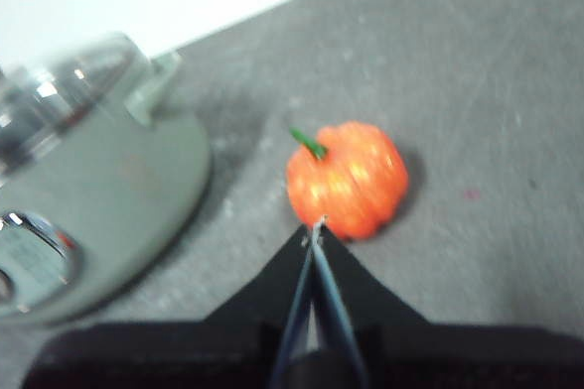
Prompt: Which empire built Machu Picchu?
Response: Machu Picchu was built by the Inca Empire.

Prompt: Which side would I find the pumpkin at pixel (348, 178) on relative to my fingers, left or right?
Response: right

Prompt: Fingertips to the point at pixel (86, 200): how far? Round it.
Response: 9 inches

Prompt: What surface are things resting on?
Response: A grey, speckled surface.

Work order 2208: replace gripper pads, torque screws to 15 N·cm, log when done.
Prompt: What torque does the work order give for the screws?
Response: 15 N·cm

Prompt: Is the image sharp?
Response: No, it's rather blurry.

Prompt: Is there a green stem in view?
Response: Yes, there is a green stem on the orange object.

